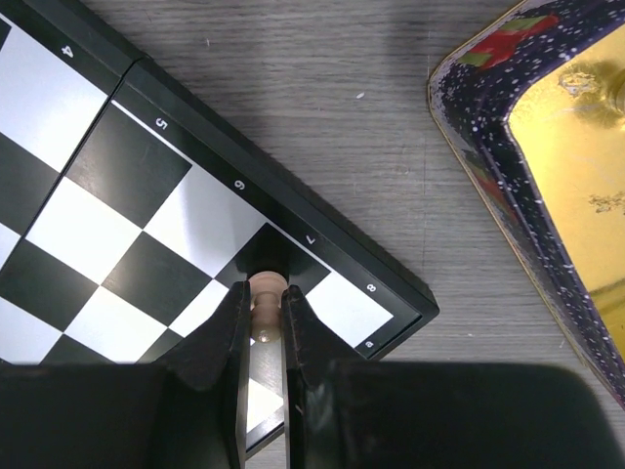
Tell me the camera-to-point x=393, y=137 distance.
~6.0 inches.
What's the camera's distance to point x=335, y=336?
~3.7 inches.
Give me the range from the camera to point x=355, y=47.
~5.4 inches.
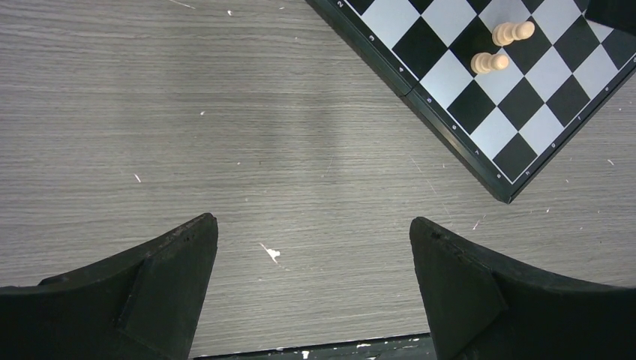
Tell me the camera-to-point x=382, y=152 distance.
~10.7 inches.
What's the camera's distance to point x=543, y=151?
~10.9 inches.
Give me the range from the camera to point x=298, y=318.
~11.8 inches.
